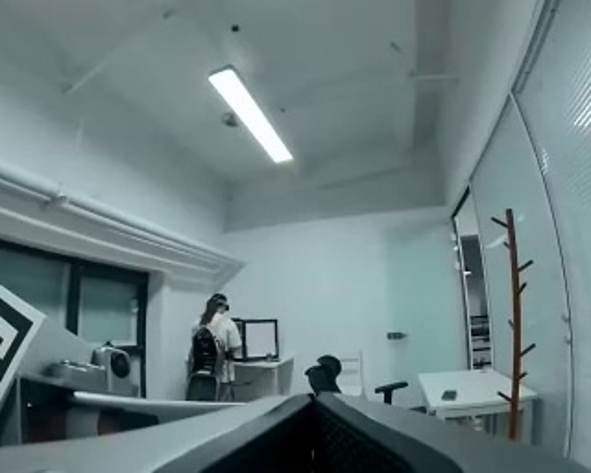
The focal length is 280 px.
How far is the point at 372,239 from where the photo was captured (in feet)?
10.831

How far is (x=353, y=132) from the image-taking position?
323.4 cm

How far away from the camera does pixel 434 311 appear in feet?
9.224

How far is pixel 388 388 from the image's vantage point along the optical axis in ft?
6.368

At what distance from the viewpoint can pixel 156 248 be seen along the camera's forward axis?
278.5 cm

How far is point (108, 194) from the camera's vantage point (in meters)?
2.436

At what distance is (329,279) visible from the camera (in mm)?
3322

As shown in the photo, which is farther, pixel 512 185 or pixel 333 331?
pixel 333 331

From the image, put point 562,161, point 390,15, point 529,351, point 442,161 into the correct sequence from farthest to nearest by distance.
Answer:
point 442,161, point 390,15, point 529,351, point 562,161

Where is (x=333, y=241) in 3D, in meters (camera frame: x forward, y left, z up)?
(3.448, -0.471, -0.055)

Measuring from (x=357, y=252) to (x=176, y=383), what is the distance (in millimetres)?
2717

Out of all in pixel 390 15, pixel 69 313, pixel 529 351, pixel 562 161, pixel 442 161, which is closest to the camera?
pixel 562 161

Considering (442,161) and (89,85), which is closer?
(89,85)

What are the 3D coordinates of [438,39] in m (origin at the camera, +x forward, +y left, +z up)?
(2.025, -1.230, 1.788)

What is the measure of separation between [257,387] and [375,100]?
3.489 meters

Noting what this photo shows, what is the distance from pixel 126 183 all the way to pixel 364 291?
9.314 ft

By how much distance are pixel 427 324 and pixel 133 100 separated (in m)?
3.965

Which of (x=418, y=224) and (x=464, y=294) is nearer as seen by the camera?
(x=464, y=294)

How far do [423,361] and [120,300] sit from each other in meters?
3.453

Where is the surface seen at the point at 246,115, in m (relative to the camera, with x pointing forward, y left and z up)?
(2.337, 0.434, 1.052)

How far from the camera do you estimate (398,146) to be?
3.440 metres

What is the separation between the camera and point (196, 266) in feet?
11.120

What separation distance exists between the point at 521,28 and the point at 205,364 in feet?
12.149
